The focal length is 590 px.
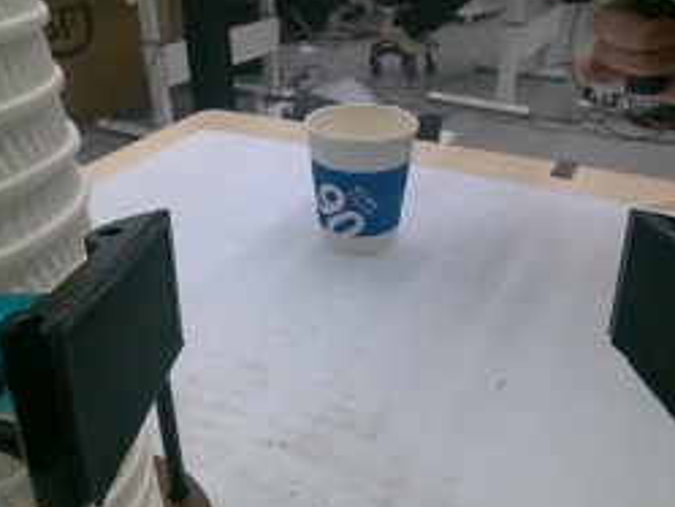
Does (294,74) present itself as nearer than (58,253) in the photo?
No

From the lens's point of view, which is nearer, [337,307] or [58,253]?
[58,253]

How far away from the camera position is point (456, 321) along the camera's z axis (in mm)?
364

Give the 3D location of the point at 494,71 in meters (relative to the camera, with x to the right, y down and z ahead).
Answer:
(0.912, -1.055, 3.372)

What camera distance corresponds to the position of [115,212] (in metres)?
0.49

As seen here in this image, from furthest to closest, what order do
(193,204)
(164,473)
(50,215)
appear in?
(193,204) > (164,473) > (50,215)

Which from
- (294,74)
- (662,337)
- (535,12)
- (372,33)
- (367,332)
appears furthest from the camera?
(372,33)

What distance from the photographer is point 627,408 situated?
0.993 ft

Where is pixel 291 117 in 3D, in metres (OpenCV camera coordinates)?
(-0.177, -0.522, 2.257)

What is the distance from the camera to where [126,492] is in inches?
7.35

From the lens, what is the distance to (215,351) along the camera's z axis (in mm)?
341

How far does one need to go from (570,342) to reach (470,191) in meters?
0.21

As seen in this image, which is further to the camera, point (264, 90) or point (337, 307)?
point (264, 90)

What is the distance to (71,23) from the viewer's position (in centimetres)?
241.0

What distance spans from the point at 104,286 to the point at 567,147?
2537mm

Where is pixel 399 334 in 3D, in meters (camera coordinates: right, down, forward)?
(0.037, 0.049, 0.354)

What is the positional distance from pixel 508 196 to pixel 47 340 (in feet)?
1.60

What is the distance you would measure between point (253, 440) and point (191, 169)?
346 millimetres

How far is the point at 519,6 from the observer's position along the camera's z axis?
2.58 meters

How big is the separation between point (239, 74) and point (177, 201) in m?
2.76

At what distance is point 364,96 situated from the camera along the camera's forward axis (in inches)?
84.24

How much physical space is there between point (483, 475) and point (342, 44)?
3.75 meters

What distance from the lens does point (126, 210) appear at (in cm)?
49.3
